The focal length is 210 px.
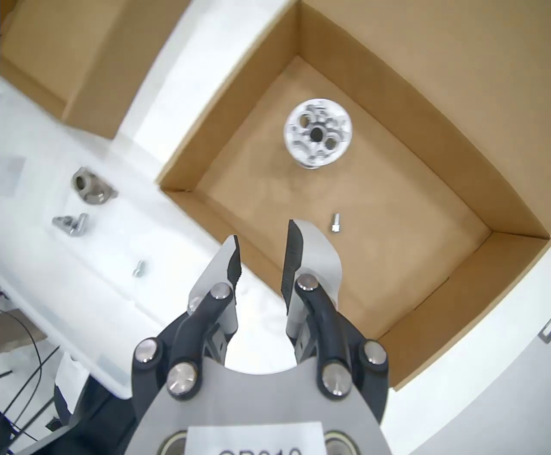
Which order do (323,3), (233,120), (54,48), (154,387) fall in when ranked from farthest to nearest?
(54,48) > (233,120) > (323,3) > (154,387)

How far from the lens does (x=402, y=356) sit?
21.5 centimetres

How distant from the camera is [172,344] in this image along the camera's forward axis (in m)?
0.07

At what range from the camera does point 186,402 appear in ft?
0.17

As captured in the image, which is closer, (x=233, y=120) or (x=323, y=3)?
(x=323, y=3)

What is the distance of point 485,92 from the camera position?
6.31 inches

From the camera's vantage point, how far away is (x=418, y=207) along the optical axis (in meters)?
0.24

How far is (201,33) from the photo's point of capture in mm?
245

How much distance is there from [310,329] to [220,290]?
3.8 centimetres

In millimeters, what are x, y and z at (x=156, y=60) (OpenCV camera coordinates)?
(-144, -211, 252)

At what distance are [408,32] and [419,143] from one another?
0.335ft

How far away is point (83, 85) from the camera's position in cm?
19.6

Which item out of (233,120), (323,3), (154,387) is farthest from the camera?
(233,120)

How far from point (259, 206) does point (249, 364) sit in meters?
0.22

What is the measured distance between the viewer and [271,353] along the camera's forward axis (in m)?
0.29

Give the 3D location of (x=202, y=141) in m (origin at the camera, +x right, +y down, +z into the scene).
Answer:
(-0.068, -0.084, 0.208)

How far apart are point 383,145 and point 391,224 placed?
9.4 centimetres

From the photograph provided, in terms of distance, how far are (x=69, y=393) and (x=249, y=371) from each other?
0.85 m

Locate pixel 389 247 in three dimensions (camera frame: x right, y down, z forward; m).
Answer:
(0.147, 0.029, 0.248)

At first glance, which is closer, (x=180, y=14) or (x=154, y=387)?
(x=154, y=387)

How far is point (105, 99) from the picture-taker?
22.3 centimetres

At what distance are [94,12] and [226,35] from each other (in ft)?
0.69

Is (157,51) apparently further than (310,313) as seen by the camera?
Yes
